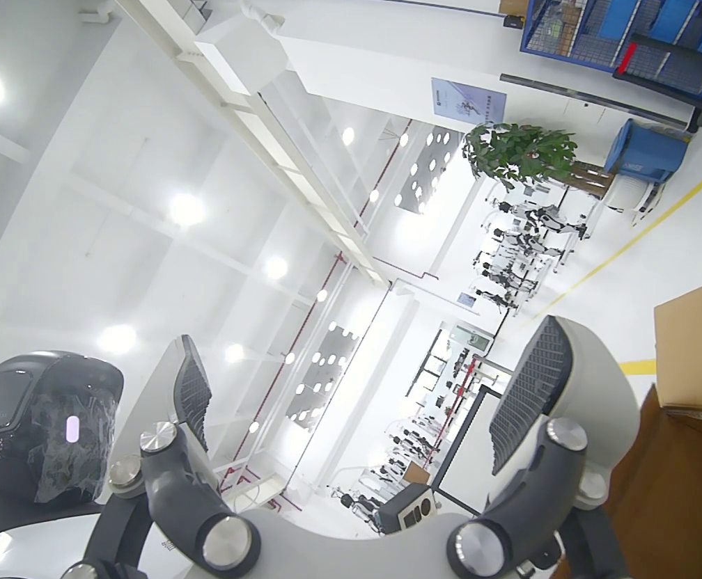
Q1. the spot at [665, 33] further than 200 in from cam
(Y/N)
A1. N.

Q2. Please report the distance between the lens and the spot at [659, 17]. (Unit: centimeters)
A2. 235.8 cm.

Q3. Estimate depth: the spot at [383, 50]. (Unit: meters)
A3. 3.270 m.

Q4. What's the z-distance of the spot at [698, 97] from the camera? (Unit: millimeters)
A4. 2621 mm.

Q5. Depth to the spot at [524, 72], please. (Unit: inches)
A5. 115.7 in.

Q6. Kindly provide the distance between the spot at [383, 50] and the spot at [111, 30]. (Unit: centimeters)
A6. 267.4 cm.

